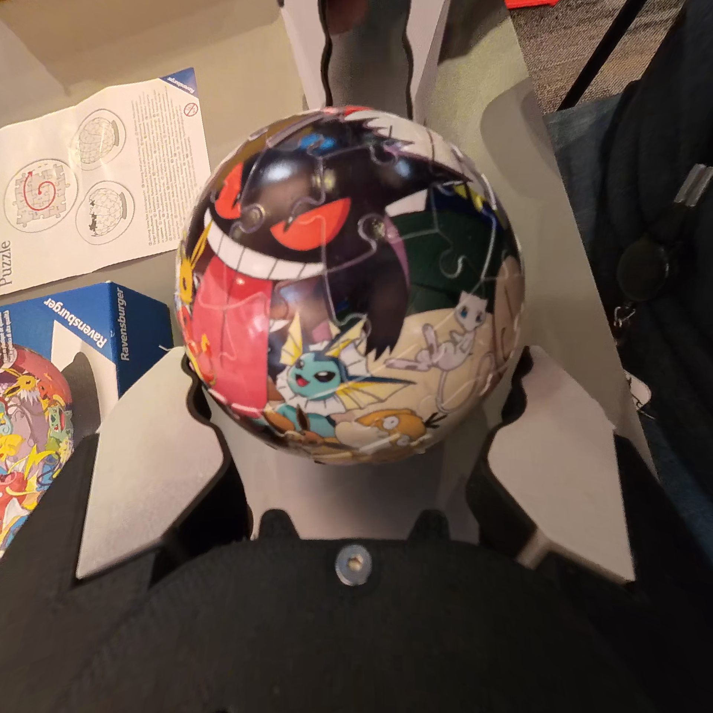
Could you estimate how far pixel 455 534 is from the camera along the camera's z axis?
175 millimetres

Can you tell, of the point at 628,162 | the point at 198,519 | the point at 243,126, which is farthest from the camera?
the point at 243,126

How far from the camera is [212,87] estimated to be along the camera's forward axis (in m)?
0.235

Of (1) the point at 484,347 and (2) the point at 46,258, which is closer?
(1) the point at 484,347

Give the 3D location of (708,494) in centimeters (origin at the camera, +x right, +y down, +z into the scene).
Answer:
(19.5, 7.6, 16.6)

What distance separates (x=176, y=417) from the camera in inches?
3.23

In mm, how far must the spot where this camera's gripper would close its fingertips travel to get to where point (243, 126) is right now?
205

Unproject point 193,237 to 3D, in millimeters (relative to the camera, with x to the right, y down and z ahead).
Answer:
(-44, -32, 81)

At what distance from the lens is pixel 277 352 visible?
72 mm

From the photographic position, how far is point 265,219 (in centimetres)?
7.0

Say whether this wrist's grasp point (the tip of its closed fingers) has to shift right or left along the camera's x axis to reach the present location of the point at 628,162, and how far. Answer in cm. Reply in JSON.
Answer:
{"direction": "right", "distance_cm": 15.9}

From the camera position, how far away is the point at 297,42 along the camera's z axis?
0.545 ft

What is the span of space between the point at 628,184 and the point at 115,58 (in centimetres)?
39.6

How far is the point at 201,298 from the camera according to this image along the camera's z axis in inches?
3.05

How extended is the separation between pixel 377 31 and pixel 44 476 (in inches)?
14.21

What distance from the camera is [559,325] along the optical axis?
0.603ft

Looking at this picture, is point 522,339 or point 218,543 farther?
point 522,339

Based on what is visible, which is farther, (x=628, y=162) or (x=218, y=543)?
(x=628, y=162)

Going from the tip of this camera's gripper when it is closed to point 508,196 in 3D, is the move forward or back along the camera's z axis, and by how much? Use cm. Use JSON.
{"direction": "forward", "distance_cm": 5.5}

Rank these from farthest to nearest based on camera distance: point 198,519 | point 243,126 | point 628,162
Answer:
point 243,126
point 628,162
point 198,519

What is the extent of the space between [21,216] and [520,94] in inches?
15.26

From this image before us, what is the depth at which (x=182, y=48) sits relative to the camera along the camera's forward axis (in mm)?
243

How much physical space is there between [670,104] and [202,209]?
229mm

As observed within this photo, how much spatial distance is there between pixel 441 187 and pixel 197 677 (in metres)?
0.098

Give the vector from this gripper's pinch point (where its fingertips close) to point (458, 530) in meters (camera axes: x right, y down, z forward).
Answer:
(0.060, 0.112, 0.033)

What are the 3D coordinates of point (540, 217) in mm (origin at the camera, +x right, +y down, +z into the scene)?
(119, -90, 193)
